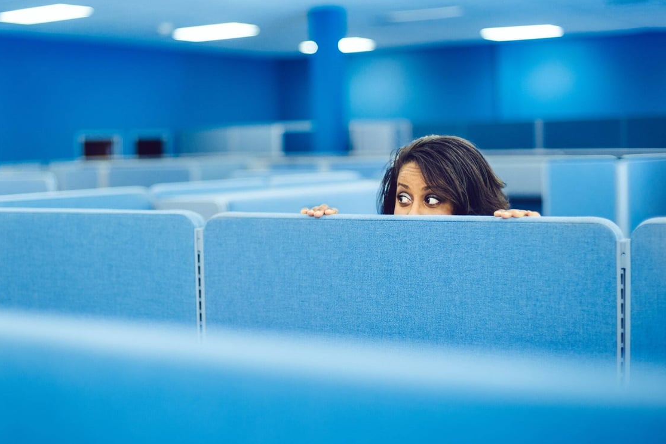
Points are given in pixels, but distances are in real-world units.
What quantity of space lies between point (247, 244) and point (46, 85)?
10.4 meters

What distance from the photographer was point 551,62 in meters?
13.0

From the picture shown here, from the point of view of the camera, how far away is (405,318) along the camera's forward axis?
1.45 m

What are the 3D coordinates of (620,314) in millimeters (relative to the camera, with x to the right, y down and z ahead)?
(483, 156, 1283)

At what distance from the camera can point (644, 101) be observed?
12.5 m

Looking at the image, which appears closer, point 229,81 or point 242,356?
point 242,356

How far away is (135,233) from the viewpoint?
5.75 ft

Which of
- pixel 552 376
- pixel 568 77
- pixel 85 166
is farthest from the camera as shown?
pixel 568 77

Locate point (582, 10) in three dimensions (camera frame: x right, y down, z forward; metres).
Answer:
(3.16, -2.68, 9.68)

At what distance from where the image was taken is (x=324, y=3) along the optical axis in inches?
347

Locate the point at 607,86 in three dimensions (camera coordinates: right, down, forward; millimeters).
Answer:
(4548, -2240, 12651)

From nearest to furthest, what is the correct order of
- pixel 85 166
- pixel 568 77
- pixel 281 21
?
pixel 85 166 < pixel 281 21 < pixel 568 77

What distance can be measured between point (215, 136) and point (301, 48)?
18.0 ft

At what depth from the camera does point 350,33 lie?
11618 mm

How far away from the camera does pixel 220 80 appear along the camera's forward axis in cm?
1406

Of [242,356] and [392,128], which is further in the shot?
[392,128]

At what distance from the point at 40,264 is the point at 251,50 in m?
12.2

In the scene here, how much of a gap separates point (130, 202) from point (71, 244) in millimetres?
846

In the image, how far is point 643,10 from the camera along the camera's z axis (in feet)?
30.8

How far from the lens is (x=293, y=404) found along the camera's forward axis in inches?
17.5

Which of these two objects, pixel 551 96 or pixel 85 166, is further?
pixel 551 96

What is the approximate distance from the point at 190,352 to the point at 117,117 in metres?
12.2

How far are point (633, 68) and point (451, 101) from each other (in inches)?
122
